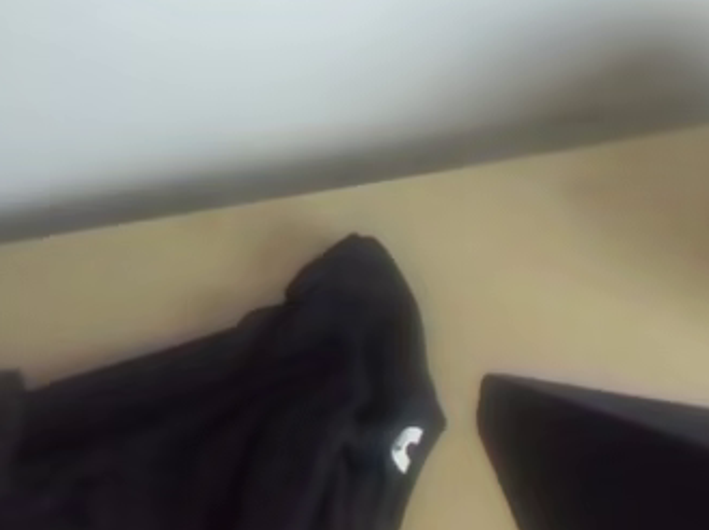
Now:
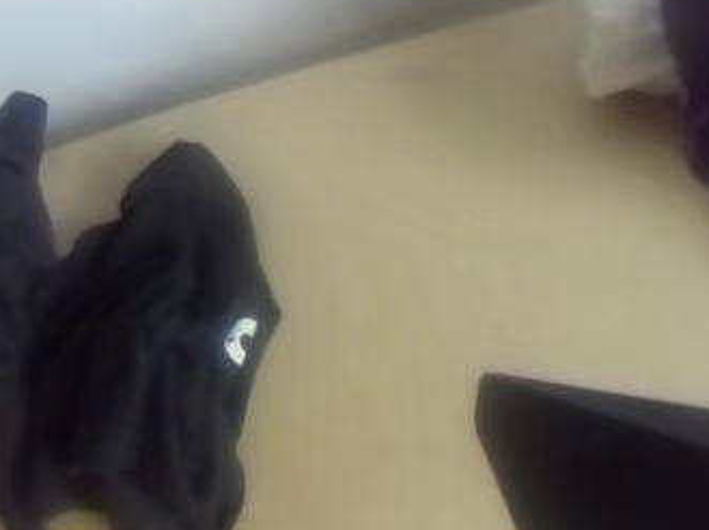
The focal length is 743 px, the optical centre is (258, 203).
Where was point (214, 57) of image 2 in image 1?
[370, 132]
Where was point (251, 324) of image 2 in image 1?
[417, 432]
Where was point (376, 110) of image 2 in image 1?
[546, 224]
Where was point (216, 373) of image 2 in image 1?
[383, 480]
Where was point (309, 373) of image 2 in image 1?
[468, 486]
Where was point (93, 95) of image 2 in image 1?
[241, 155]
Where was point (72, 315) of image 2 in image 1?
[233, 401]
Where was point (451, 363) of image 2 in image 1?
hidden
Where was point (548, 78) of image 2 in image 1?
out of view
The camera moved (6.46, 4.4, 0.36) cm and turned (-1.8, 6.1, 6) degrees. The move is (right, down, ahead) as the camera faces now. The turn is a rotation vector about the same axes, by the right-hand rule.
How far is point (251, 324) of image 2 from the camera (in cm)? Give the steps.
In image 1: (417, 432)
Lens distortion: too large to triangulate
Depth ≈ 41.5 cm
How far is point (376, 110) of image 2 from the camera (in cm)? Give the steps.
In image 1: (546, 224)
Lens distortion: too large to triangulate
Depth ≈ 49.8 cm
